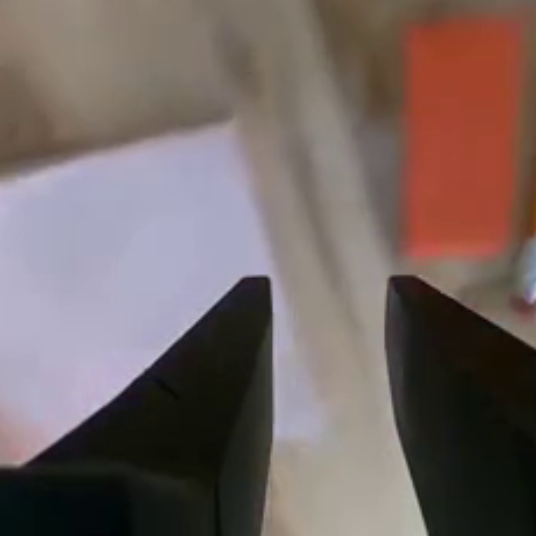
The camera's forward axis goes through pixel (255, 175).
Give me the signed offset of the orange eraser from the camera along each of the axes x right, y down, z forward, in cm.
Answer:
3.6, -2.2, 13.9
